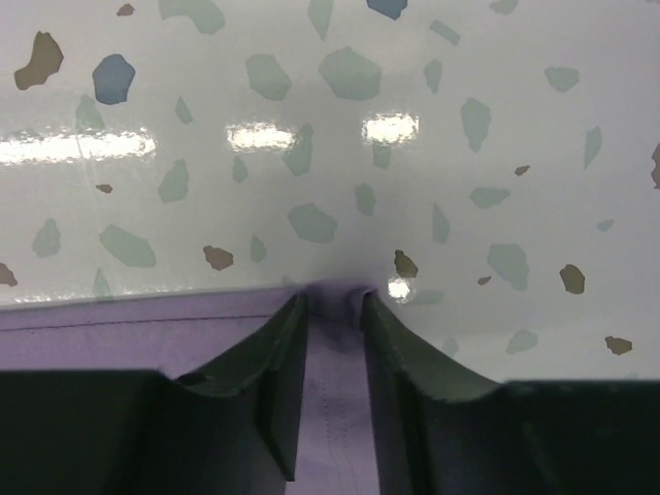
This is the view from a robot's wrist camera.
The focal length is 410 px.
1. From the camera, how far is the hem @ (103, 329), in inches?
6.0in.
2. depth of the surface at (184, 314)
In inches, please.
6.0in.
3. What's the as-the-crow-flies distance from the hem @ (103, 329) to the surface at (51, 206), in inches?
1.9in.
